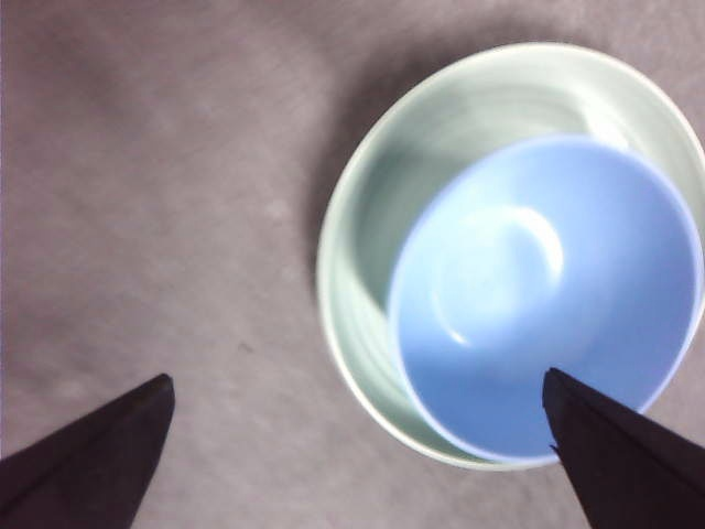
(1) So is the bowl at (540,299) further from the camera than 19 inches, would you say?
Solution: no
(2) So is the spot at pixel (312,136) further from the camera than 7 inches, would you say?
Solution: yes
(3) So is the spot at pixel (392,250) further from the camera than 4 inches, would you say?
Solution: yes
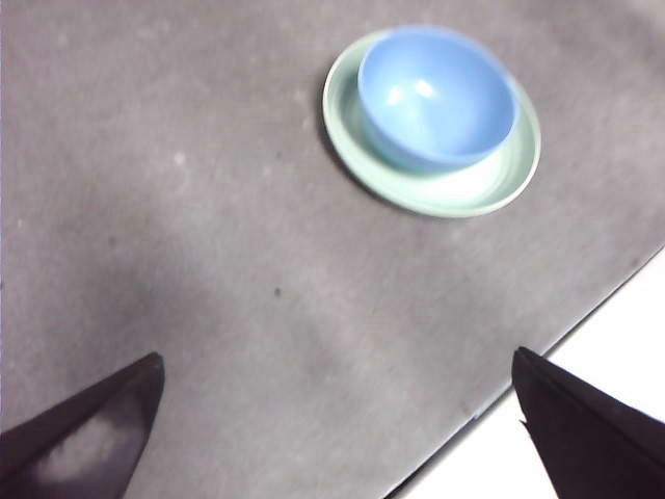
(4) So is the spot at pixel (379,75) further from the camera than 40 inches, would you say?
Solution: no
(5) So is the spot at pixel (2,190) further from the camera than 7.1 inches, would you say?
Solution: yes
(6) So is the green plate at (457,191) further from the camera than 8.8 inches, would you say?
Solution: yes
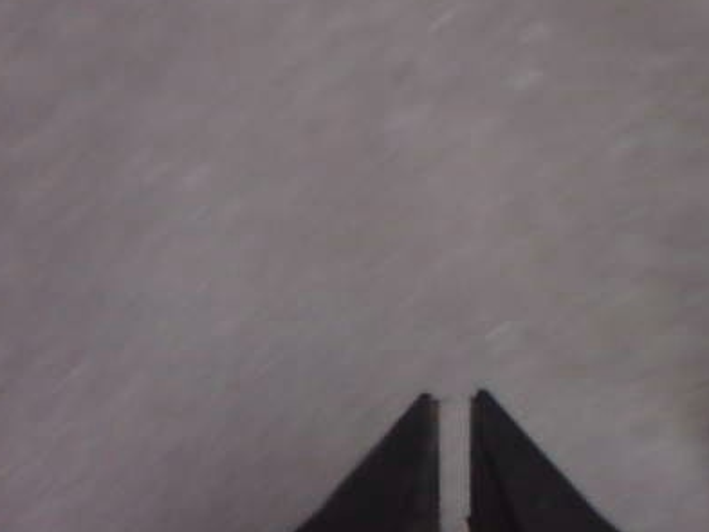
(7) So is the spot at pixel (589,168) further from the camera than 9 inches, would you say?
Solution: yes
(8) So is the spot at pixel (569,361) further from the camera than 20 inches, would you say?
Solution: no
(9) So is the spot at pixel (58,475) further from the camera than 20 inches, would you say?
Solution: no
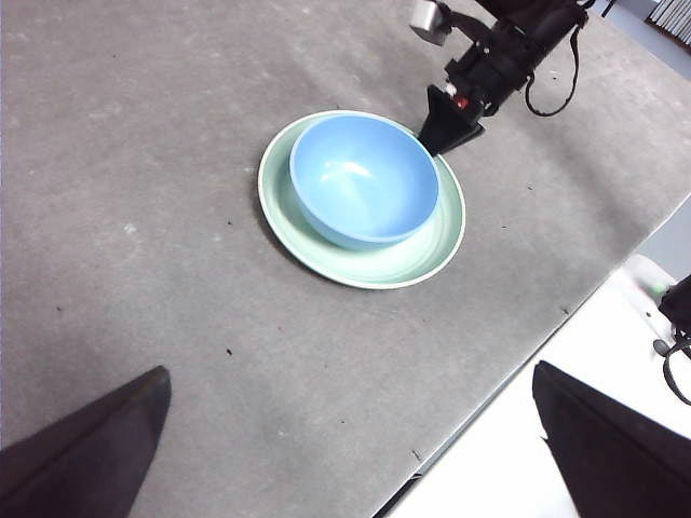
(10) So is the desk at (140,163) further from the camera than 40 inches, would you say?
Solution: no
(11) So is the blue bowl at (363,179) further from the camera than 11 inches, would you say?
Solution: yes
(12) So is the spot at pixel (511,271) further from the camera than 12 inches, would you say?
Solution: yes
